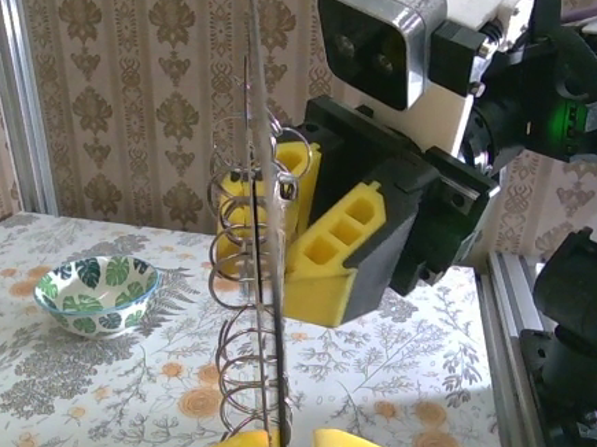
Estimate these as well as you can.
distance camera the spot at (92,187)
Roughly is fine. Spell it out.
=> eighty-eight centimetres
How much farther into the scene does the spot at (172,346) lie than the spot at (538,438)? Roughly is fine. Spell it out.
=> ten centimetres
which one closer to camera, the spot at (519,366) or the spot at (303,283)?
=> the spot at (303,283)
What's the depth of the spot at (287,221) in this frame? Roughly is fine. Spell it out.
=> twenty-two centimetres
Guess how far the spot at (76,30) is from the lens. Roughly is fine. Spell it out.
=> seventy-nine centimetres
